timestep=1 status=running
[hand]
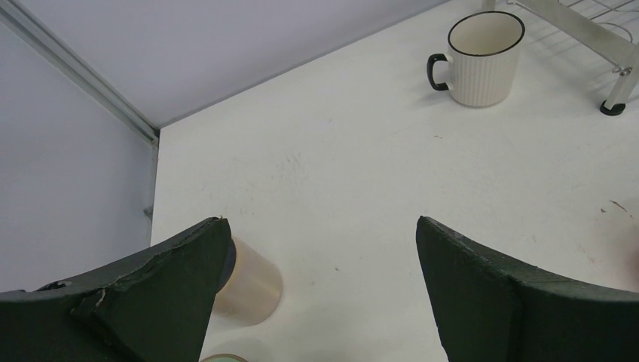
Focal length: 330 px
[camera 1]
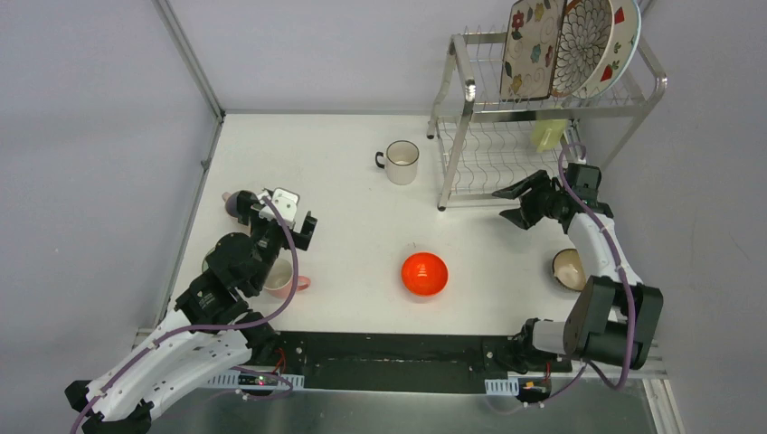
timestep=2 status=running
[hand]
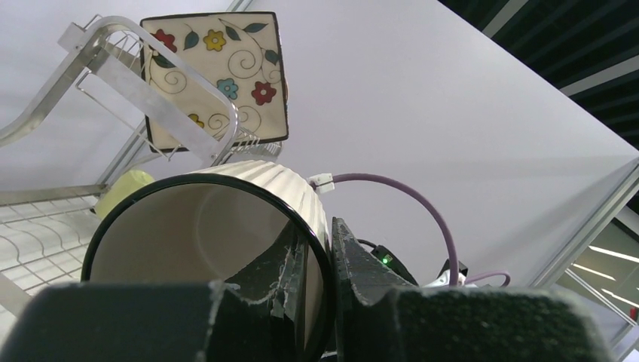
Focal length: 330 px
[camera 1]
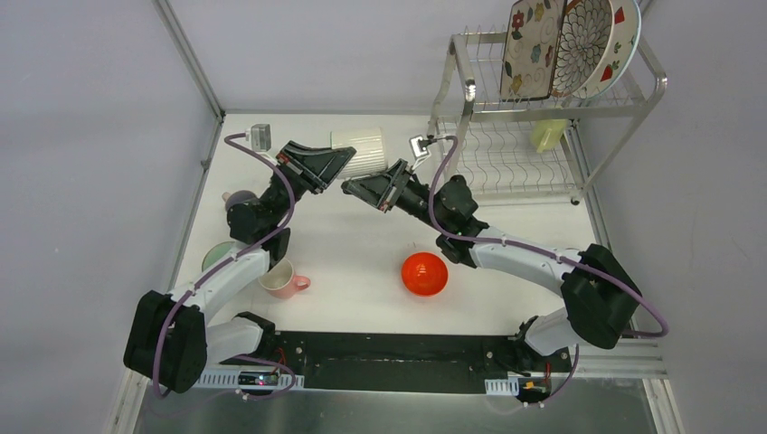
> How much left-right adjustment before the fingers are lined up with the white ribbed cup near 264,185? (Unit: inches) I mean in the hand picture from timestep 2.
left 0.8 inches
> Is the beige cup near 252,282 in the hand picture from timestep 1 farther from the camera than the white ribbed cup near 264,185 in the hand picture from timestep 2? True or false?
true
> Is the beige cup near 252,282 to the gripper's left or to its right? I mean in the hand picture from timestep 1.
left
